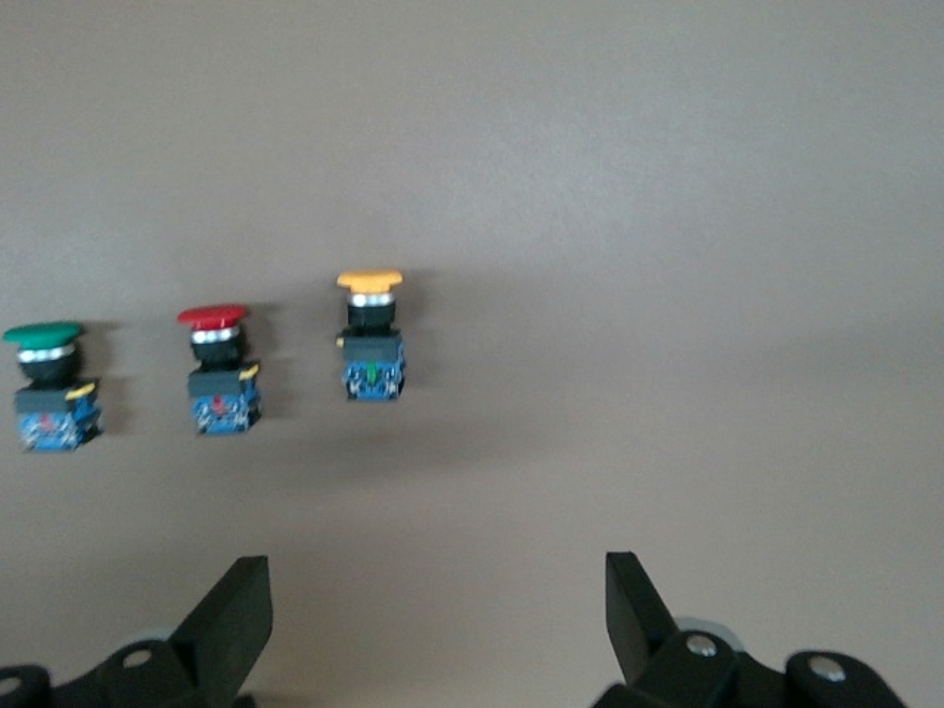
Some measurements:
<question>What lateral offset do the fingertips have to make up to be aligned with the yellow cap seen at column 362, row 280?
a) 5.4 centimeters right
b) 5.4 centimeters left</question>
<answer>b) 5.4 centimeters left</answer>
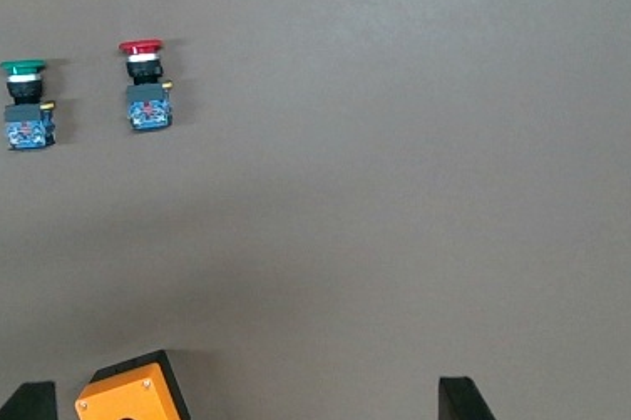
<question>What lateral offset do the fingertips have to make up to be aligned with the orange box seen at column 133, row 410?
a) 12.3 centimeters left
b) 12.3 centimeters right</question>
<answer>a) 12.3 centimeters left</answer>
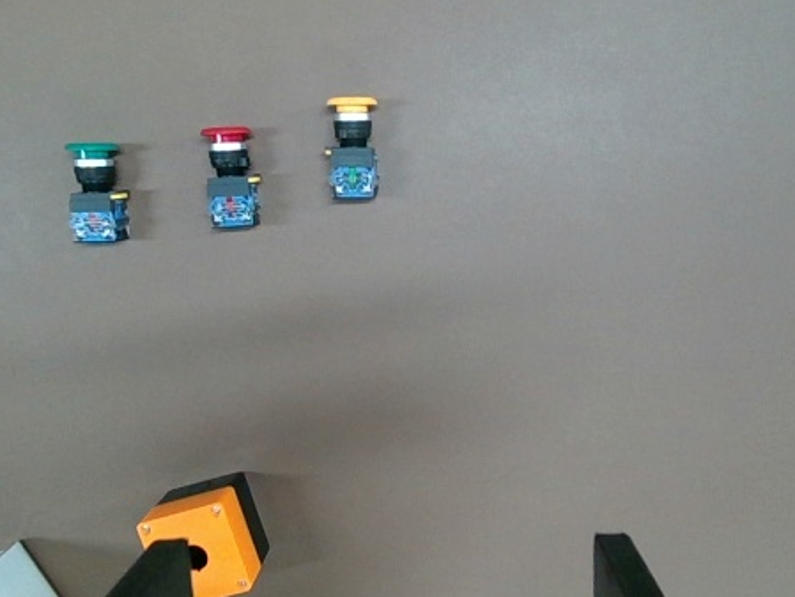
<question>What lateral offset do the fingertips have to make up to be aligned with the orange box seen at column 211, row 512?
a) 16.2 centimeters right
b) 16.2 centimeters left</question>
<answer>b) 16.2 centimeters left</answer>
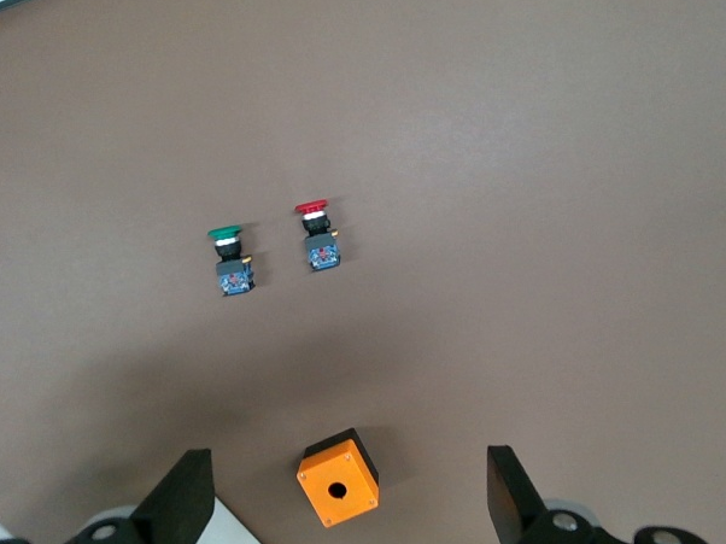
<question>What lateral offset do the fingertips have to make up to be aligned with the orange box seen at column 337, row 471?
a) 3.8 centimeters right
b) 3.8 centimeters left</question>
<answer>b) 3.8 centimeters left</answer>
